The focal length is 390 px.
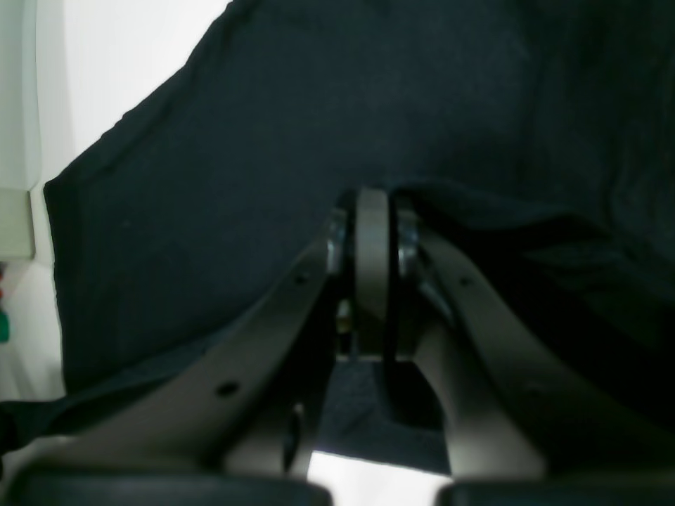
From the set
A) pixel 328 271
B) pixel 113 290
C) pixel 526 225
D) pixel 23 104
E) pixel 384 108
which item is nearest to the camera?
pixel 328 271

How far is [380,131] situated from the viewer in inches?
8.38

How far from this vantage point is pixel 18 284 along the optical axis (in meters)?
0.669

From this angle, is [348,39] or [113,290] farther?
[113,290]

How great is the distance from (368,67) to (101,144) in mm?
362

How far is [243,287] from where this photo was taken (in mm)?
291

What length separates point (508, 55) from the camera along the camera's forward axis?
163 millimetres

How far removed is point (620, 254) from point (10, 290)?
85.5 cm

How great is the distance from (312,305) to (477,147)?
13.1 centimetres

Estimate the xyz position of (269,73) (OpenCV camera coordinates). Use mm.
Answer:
(-48, -131, 288)

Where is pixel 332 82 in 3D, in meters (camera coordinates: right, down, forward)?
(-0.002, -0.109, 0.249)

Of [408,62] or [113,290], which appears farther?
[113,290]

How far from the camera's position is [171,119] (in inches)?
14.61

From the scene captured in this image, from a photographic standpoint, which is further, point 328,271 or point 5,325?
point 5,325

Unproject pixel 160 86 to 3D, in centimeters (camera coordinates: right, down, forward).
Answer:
(-16.3, -15.5, 38.1)

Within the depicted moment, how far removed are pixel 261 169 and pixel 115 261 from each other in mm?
243

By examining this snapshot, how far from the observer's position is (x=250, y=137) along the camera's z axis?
0.298m

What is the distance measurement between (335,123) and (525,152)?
0.412 ft

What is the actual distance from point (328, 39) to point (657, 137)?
0.652 feet

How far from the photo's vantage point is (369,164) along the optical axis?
218 millimetres

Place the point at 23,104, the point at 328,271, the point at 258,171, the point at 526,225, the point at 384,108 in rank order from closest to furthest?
the point at 328,271 < the point at 526,225 < the point at 384,108 < the point at 258,171 < the point at 23,104

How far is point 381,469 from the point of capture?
0.213 meters

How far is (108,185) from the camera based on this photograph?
17.93 inches
